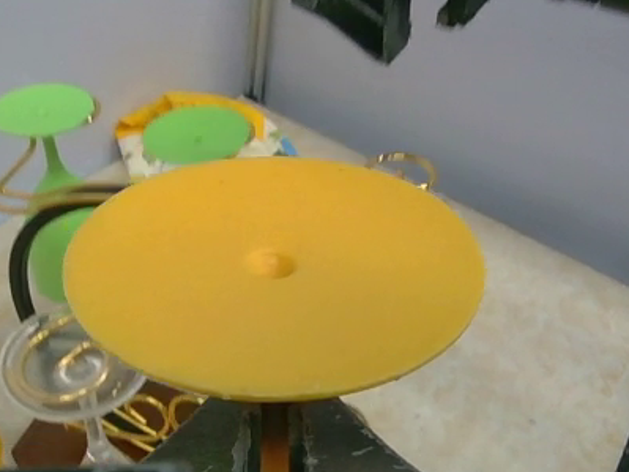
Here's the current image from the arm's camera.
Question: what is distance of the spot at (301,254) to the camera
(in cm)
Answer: 11.3cm

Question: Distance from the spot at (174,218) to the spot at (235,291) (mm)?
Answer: 26mm

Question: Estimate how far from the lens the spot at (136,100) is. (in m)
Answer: 0.866m

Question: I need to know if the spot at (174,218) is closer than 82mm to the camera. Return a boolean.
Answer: false

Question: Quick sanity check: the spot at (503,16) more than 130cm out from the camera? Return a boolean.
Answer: false

